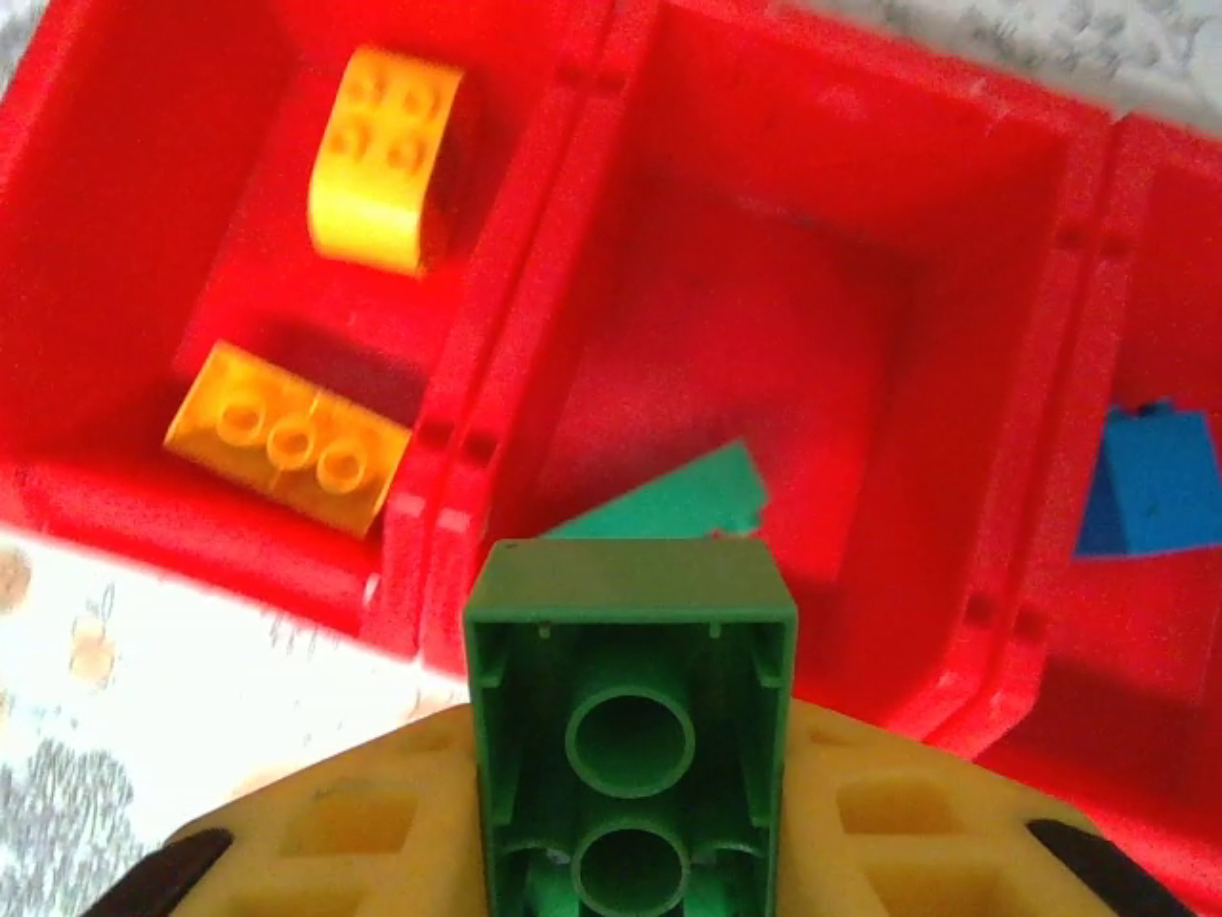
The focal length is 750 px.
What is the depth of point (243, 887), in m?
0.057
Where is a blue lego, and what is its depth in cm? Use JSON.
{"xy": [1156, 491], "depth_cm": 20.7}
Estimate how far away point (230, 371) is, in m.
0.210
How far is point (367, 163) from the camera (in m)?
0.203
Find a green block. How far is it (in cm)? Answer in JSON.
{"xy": [631, 663], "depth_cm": 7.5}
